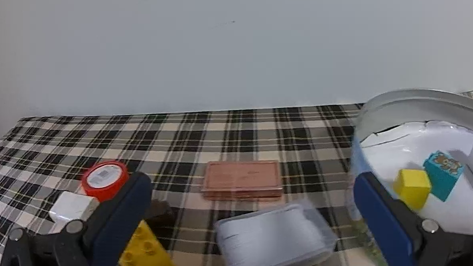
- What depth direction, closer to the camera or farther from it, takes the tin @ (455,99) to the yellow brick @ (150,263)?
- Closer
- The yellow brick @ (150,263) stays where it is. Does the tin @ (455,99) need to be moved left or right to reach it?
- Left
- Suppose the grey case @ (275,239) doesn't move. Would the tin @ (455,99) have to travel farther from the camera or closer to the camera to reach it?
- Closer
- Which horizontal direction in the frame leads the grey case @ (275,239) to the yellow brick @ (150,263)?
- Left
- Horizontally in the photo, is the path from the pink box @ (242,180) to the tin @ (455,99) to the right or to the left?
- Right
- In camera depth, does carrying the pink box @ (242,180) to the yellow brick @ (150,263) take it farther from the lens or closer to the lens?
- Closer
